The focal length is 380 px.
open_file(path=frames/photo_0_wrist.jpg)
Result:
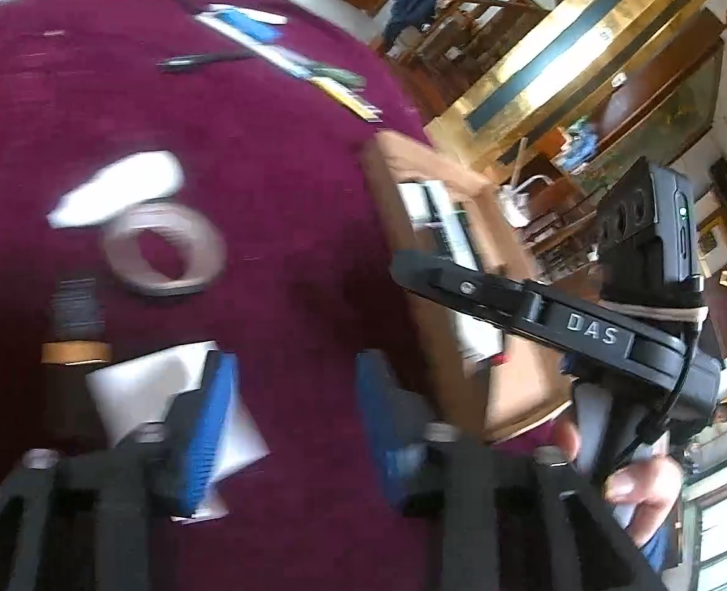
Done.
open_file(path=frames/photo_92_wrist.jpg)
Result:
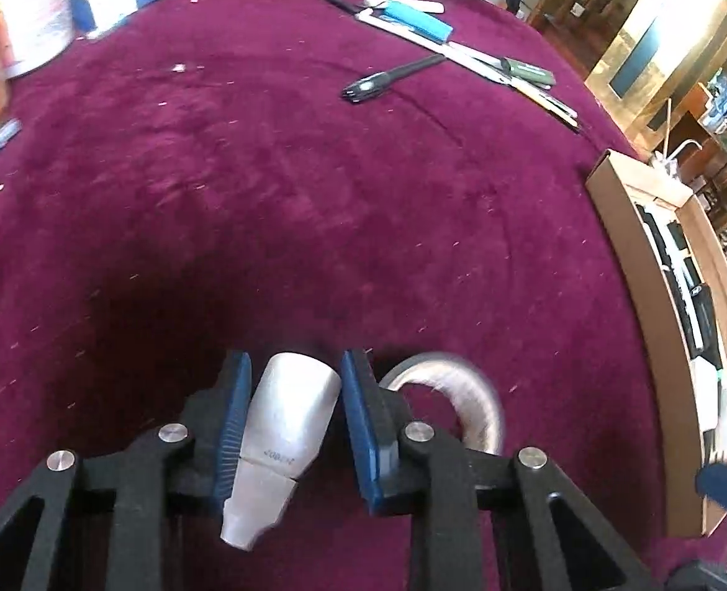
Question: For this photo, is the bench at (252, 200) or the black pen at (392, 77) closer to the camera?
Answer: bench

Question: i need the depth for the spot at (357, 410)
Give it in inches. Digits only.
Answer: 3.7

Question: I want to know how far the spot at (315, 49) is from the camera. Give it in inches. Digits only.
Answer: 9.3

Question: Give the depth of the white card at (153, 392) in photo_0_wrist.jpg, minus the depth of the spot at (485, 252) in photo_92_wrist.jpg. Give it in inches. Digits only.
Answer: -2.6

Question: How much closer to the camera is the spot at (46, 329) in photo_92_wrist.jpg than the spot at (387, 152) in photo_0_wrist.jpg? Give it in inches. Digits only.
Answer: 9.6

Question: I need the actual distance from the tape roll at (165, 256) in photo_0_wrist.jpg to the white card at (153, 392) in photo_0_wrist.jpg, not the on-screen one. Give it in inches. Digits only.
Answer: 3.3

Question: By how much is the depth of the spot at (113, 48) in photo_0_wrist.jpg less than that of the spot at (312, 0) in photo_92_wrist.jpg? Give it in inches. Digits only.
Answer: 2.5

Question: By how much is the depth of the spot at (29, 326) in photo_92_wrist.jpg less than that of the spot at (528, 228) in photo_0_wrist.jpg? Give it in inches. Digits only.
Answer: 122.6

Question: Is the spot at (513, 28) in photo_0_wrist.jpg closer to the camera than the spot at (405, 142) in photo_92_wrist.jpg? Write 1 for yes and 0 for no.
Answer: 0

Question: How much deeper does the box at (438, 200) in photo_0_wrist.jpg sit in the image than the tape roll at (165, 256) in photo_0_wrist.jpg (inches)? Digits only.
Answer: 8.8

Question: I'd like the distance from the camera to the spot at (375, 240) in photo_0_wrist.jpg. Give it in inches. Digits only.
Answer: 13.0

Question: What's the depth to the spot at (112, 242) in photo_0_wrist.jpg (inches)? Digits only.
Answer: 6.5

